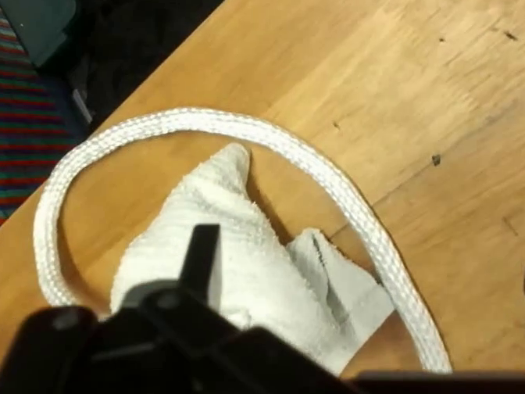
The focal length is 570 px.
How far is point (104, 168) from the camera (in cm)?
36.4
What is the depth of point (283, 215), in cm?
31.2
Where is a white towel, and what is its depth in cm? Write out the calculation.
Position in the image: (298, 292)
Opposite edges: (159, 212), (342, 369)
Size in pixels = sqrt((342 - 159)^2 + (369 - 212)^2) = 241 px
Physical size ≈ 11.8 cm
Depth = focal length * physical size / size in pixels = 570 * 11.8 / 241 = 27.9 cm
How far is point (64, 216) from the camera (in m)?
0.378
